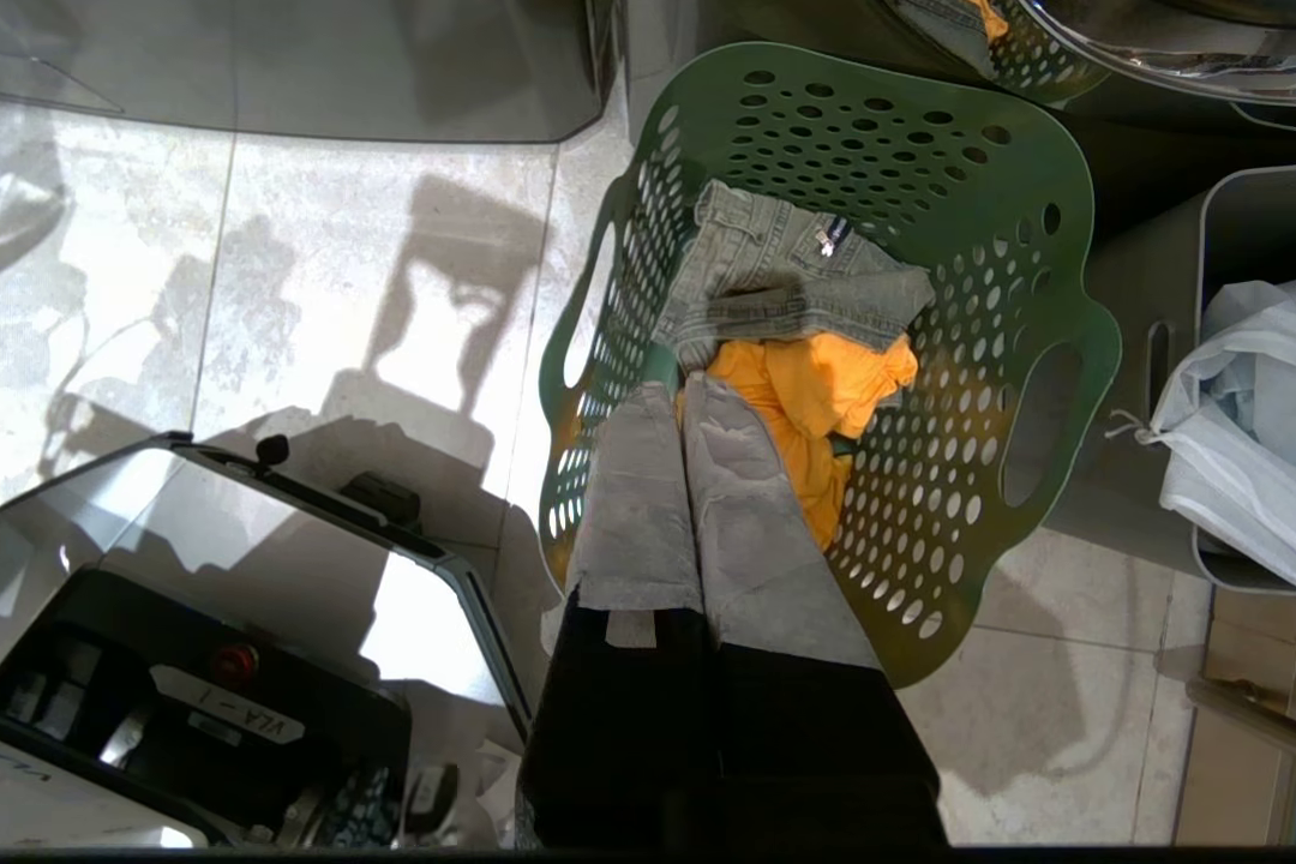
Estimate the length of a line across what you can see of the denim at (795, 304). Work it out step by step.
Real span ≈ 19.6 cm
Endpoints: (679, 270), (899, 335)
Span in the image = √((899 - 679)² + (335 - 270)²) = 229 px
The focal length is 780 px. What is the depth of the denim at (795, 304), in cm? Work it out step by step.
Distance = focal length × real span / span in the image = 780 × 19.6 / 229 = 66.8 cm
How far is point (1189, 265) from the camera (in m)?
0.512
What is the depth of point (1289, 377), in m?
0.453
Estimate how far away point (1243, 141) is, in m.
0.467
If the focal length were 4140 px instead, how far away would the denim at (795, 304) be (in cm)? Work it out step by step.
Distance = focal length × real span / span in the image = 4140 × 19.6 / 229 = 354.3 cm
